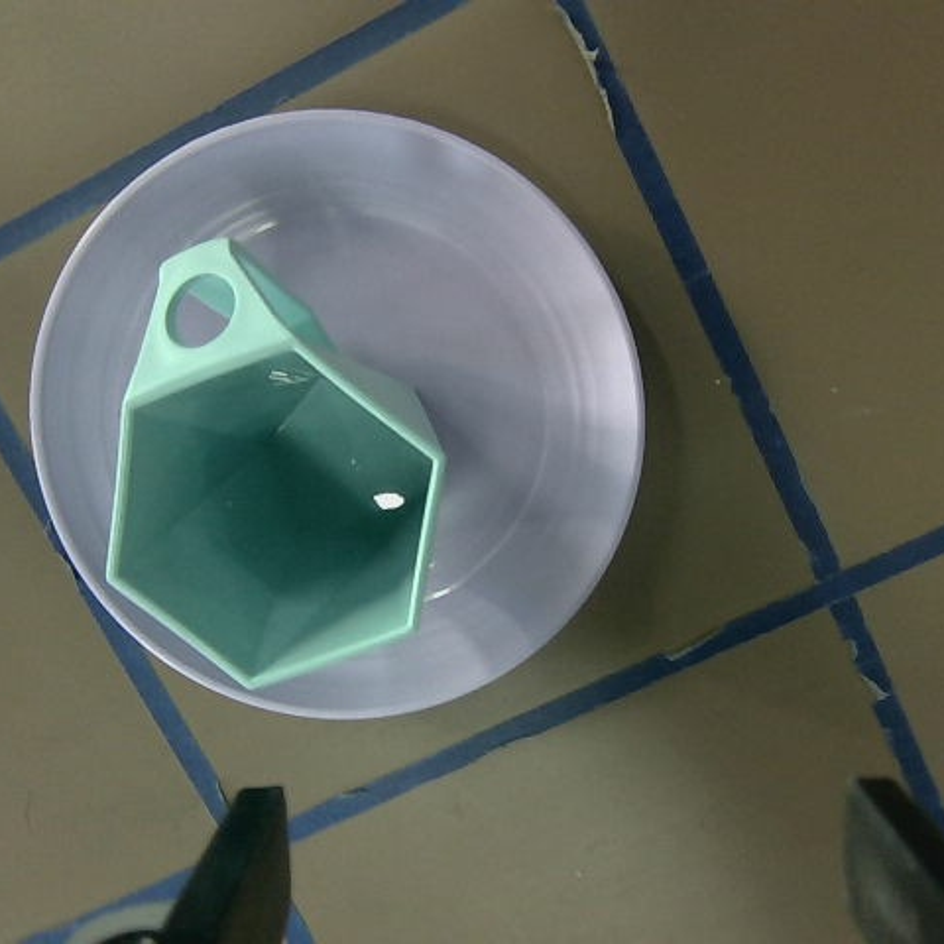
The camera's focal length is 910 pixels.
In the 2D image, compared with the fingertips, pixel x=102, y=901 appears lower.
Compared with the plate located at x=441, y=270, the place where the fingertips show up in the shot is lower.
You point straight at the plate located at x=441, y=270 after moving 3 cm to the left and 11 cm up.
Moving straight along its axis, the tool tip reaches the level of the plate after 16 cm.
